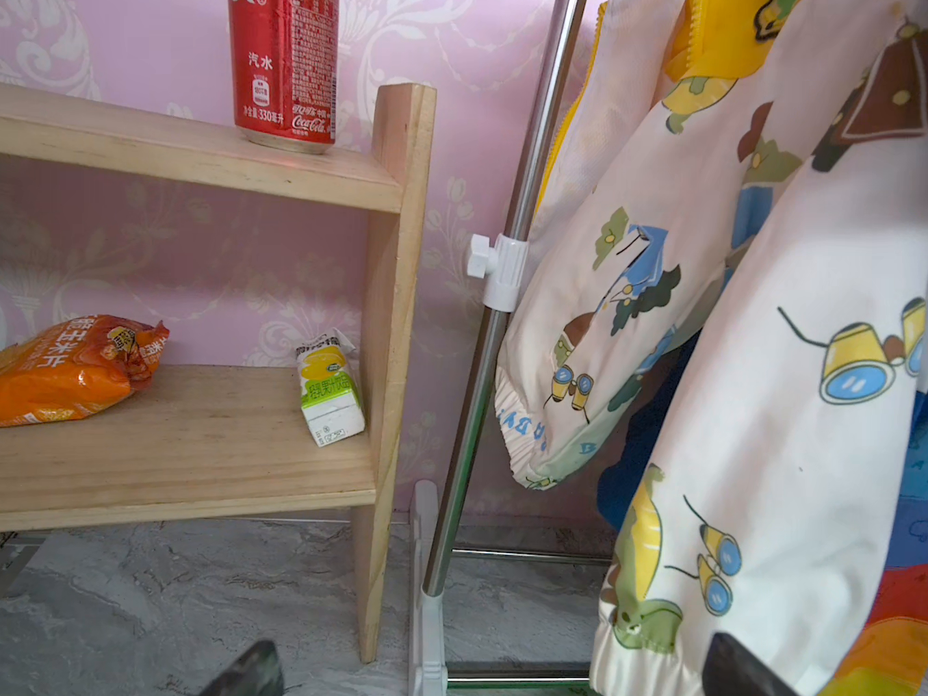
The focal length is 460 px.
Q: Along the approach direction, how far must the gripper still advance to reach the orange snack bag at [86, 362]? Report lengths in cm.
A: 25.7 cm
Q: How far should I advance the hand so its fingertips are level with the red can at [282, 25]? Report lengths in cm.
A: 28.0 cm
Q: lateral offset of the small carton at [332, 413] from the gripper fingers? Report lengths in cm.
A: 13.7 cm left
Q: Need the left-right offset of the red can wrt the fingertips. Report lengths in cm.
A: 12.7 cm left
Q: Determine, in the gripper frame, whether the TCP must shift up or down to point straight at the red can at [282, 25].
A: up
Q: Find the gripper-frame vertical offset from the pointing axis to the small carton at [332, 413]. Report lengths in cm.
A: 10.0 cm down
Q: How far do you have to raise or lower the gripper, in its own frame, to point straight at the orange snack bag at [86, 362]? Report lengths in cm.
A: 4.6 cm down
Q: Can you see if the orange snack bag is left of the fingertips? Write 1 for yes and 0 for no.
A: 1
